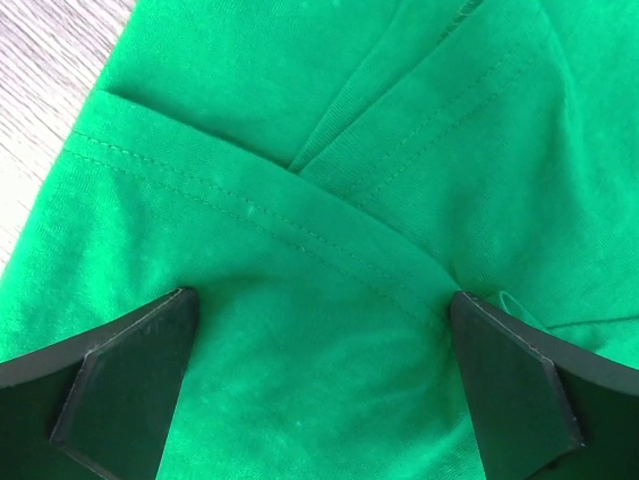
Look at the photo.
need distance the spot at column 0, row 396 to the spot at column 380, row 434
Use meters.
Roughly 0.120m in a straight line.
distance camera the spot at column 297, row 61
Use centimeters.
13.4cm or so.
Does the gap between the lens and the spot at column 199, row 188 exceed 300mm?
no
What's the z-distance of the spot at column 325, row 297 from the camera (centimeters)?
Close to 14.3cm.
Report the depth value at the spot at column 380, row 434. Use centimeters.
Approximately 15.2cm.
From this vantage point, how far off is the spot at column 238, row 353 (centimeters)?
Somewhere near 14.6cm.
